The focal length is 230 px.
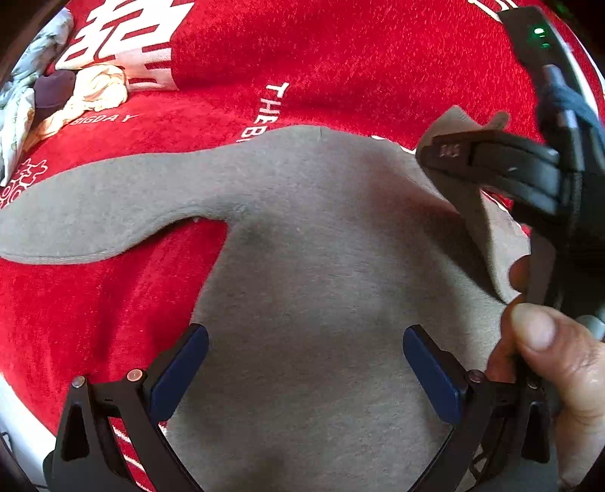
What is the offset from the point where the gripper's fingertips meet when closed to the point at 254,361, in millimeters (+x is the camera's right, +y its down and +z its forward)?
(-27, 22, -13)

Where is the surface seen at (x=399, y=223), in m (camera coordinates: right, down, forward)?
(0.084, -0.030, 0.191)

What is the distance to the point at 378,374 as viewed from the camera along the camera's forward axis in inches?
4.91

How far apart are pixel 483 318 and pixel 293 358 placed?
0.17 meters

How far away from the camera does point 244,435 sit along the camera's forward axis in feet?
0.32

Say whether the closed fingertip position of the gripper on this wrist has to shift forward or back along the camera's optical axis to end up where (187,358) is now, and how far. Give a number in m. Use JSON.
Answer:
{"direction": "back", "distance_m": 0.046}

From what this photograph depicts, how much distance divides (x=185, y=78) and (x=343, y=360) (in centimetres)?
42.2

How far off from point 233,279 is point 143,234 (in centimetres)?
8.2

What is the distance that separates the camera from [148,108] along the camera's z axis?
9.87 inches

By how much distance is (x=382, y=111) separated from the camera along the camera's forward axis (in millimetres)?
273

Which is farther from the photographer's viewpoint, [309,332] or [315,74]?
[315,74]

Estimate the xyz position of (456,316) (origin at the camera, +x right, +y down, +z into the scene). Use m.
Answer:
(0.122, 0.047, 0.153)

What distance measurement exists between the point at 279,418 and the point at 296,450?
2.3 cm

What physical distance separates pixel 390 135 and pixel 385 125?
19 millimetres

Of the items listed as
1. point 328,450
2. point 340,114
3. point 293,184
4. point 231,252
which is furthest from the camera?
point 340,114

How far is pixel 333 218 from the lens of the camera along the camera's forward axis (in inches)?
6.94

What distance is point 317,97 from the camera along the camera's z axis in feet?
0.89

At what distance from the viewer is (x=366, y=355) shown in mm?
129

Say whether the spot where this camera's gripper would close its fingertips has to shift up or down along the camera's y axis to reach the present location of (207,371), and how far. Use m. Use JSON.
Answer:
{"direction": "down", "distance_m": 0.027}

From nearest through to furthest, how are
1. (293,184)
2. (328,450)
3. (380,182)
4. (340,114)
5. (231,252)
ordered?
(328,450), (231,252), (293,184), (380,182), (340,114)

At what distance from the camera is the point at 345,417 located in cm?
11.0

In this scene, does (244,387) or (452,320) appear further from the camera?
(452,320)

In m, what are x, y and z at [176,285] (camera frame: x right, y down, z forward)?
(-0.090, 0.019, 0.147)

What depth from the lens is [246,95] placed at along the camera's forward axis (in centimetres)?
28.7

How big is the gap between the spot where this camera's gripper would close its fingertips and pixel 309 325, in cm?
0.6

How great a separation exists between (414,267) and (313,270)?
0.08 meters
